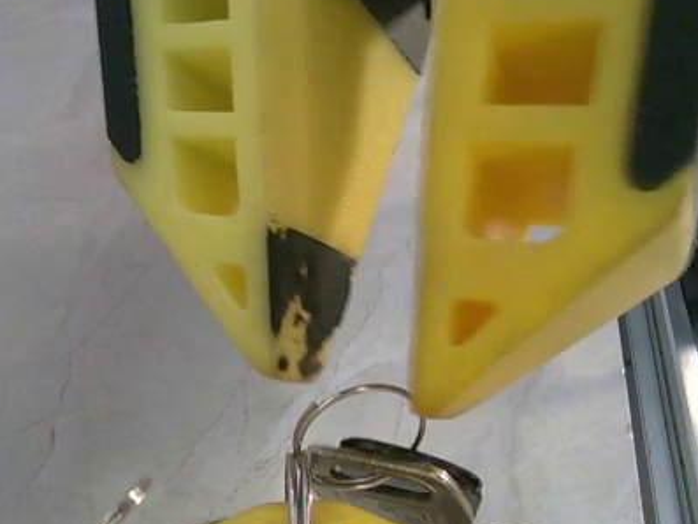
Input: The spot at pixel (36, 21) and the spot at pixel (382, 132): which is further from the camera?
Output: The spot at pixel (36, 21).
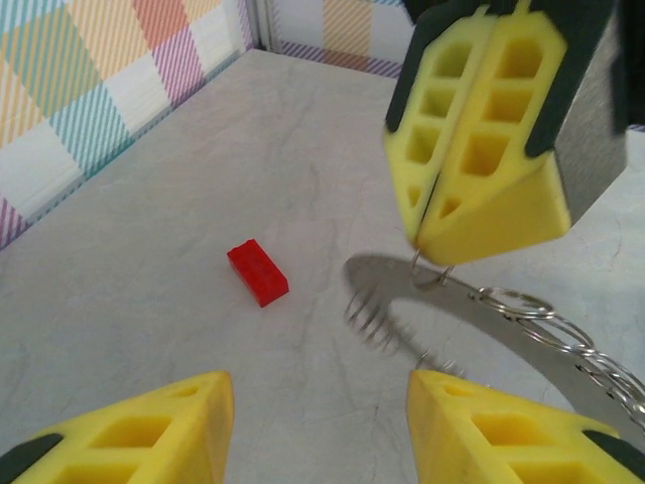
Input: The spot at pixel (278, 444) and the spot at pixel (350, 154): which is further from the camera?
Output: The spot at pixel (350, 154).
